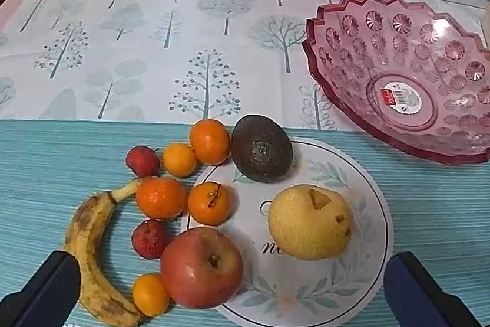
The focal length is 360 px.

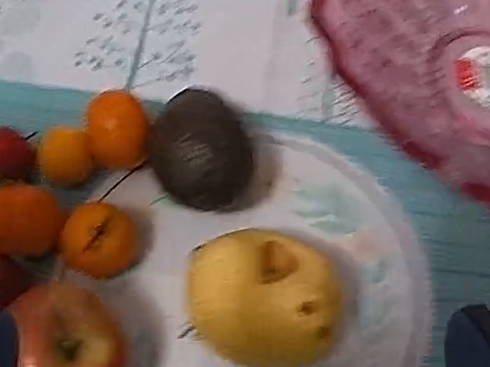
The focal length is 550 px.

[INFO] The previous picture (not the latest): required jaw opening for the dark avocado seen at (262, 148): 5.8 cm
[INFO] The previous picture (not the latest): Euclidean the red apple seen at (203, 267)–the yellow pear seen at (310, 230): 8.7 cm
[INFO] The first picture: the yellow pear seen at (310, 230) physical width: 7.1 cm
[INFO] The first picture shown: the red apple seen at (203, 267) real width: 6.5 cm
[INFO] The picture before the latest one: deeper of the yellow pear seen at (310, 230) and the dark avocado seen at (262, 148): the dark avocado
